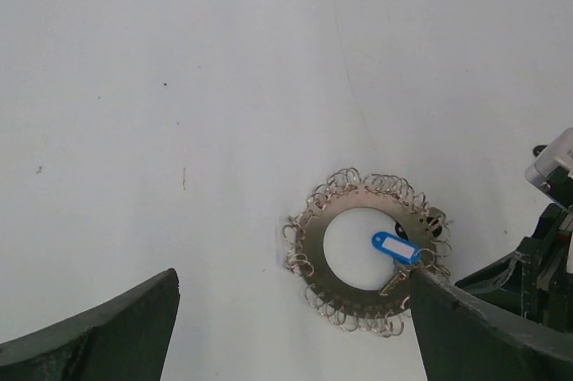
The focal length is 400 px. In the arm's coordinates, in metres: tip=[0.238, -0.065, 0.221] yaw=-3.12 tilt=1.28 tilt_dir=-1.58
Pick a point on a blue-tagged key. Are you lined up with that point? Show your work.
Blue-tagged key: pixel (400, 249)
Spot straight below the gripper: (272, 348)
Error right in the image ≈ 0.123 m
Error up in the image ≈ 0.093 m
Image right, in the arm's axes = (cos(yaw), sin(yaw)) = (cos(-3.12), sin(-3.12)) = (-1.000, -0.022)
Image up, in the arm's axes = (-sin(yaw), cos(yaw)) = (0.022, -1.000)
Move = error right × image right + error up × image up = 0.123 × (-1.000, -0.022) + 0.093 × (0.022, -1.000) = (-0.121, -0.096) m
Target = tip + move = (0.238, -0.065) + (-0.121, -0.096) = (0.117, -0.161) m
Length of the move = √((-0.121)² + (-0.096)²) = 0.154 m
Lined up (within 0.02 m)? 0.154 ≥ 0.02, so no
